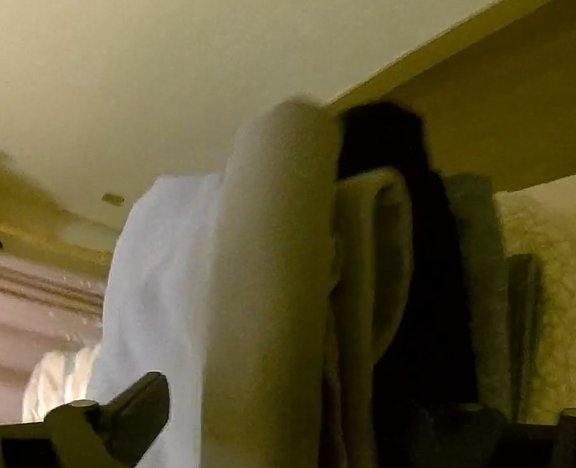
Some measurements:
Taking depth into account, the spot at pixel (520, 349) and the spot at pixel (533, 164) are 857 mm apart.
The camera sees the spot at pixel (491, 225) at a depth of 186 mm.
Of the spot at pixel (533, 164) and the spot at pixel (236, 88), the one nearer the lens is the spot at pixel (533, 164).
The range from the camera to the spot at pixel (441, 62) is 1200 mm.
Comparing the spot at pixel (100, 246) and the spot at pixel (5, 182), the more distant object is the spot at pixel (100, 246).
